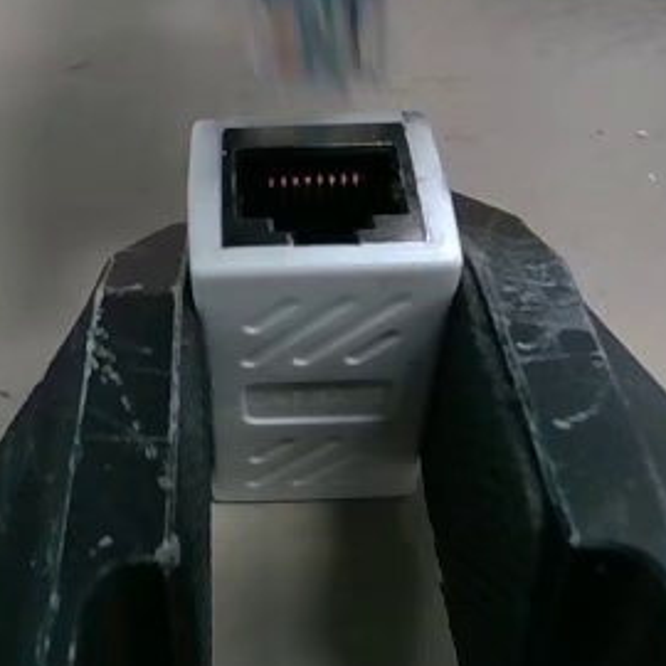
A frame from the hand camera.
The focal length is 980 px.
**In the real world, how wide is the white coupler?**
2.0cm

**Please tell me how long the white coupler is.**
3.4cm

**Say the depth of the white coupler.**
7.6cm

